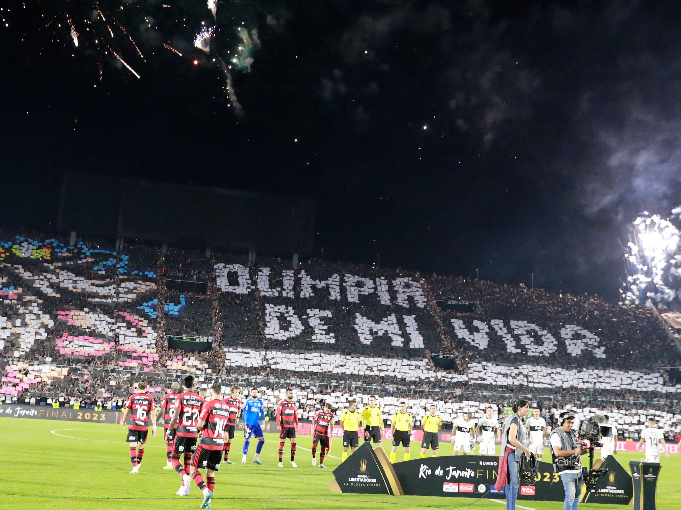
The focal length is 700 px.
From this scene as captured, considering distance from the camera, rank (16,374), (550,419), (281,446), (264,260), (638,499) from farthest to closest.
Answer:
(264,260), (16,374), (550,419), (281,446), (638,499)

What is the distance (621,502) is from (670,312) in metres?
57.3

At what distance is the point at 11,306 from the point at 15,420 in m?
17.6

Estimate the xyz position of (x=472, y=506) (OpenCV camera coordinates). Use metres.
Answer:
(2.72, 5.20, 14.50)

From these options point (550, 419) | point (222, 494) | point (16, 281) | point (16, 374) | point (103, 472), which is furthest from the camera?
point (16, 281)

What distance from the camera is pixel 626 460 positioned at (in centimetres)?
3705

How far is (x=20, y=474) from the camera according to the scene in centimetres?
1516

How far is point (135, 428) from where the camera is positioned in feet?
56.4

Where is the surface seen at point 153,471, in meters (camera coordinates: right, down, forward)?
(-4.80, 5.56, 17.98)

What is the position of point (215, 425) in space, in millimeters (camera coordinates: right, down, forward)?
(-2176, 2962, 12164)

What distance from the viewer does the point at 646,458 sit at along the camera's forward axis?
29702 millimetres

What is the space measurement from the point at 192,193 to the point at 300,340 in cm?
1899

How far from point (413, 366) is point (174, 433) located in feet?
138

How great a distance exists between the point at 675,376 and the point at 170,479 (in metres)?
53.6

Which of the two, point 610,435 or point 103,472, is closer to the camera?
point 610,435

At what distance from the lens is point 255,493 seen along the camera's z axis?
14.6 metres

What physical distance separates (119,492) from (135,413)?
416 cm

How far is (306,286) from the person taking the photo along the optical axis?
66.2 m

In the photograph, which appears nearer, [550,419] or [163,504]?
[163,504]

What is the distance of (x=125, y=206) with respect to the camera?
6496cm

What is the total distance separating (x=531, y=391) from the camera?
176ft

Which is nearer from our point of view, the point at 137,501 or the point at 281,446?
the point at 137,501

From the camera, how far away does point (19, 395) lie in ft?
146
